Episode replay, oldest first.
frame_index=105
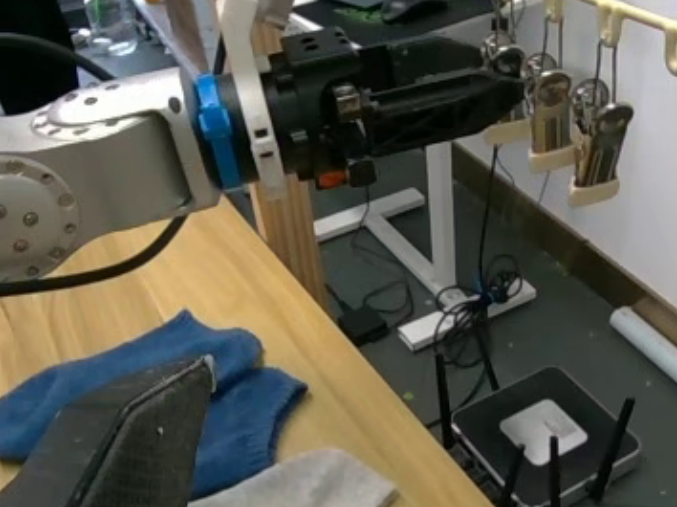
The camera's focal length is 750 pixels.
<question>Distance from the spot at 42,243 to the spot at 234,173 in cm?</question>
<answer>8.1 cm.</answer>
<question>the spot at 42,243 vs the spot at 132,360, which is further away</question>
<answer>The spot at 132,360.</answer>
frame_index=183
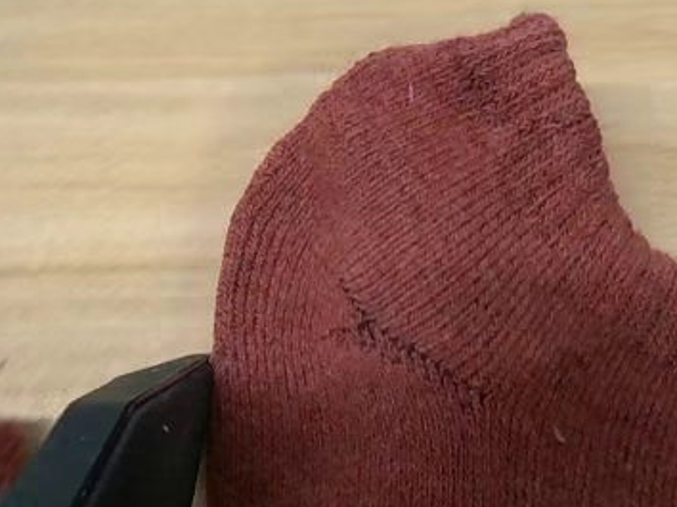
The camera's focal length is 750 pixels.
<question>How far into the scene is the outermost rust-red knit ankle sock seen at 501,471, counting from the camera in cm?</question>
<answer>9.3 cm.</answer>
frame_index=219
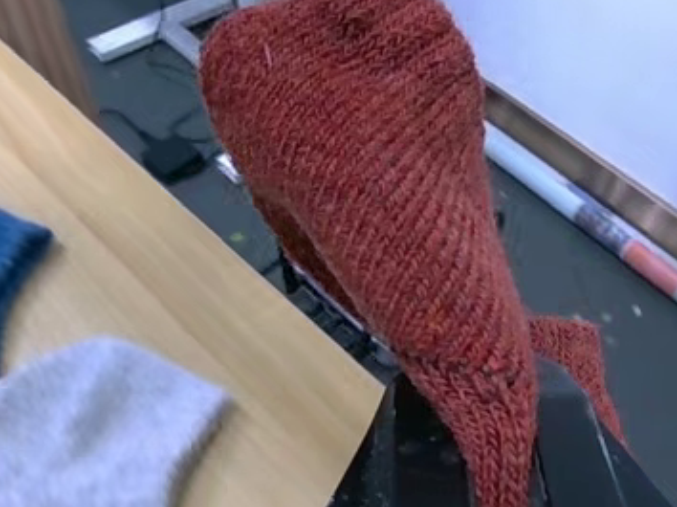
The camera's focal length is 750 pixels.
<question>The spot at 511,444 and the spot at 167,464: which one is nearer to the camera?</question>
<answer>The spot at 511,444.</answer>
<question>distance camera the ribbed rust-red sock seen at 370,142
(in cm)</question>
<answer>8.3 cm.</answer>
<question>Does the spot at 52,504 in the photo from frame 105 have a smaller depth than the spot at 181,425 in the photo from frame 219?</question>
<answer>Yes.</answer>
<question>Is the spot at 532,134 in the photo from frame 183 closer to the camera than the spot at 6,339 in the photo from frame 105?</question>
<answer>Yes.</answer>
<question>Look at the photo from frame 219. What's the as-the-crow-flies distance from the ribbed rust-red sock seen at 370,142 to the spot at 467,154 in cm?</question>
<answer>1.4 cm.</answer>
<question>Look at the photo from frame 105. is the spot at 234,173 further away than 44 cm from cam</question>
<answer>No.</answer>
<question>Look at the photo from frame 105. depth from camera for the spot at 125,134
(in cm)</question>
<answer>30.4 cm.</answer>
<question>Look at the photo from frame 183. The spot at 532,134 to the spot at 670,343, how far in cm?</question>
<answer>3.5 cm.</answer>
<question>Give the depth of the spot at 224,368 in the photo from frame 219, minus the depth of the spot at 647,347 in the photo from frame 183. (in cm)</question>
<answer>17.8 cm.</answer>
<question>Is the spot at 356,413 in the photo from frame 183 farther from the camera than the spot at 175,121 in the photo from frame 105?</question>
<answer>No.</answer>
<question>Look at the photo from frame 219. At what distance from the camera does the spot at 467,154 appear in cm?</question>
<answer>9.1 cm.</answer>
